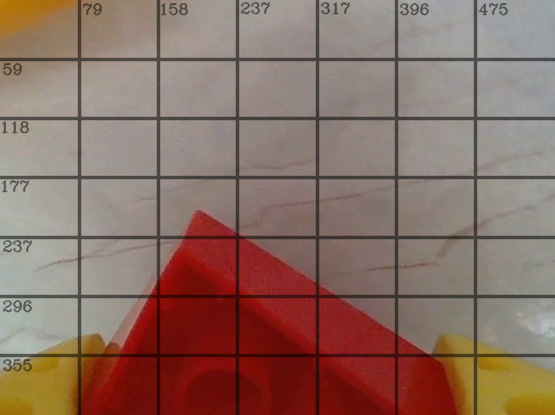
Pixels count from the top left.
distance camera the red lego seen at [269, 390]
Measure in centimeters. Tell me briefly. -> Approximately 7.0 cm.
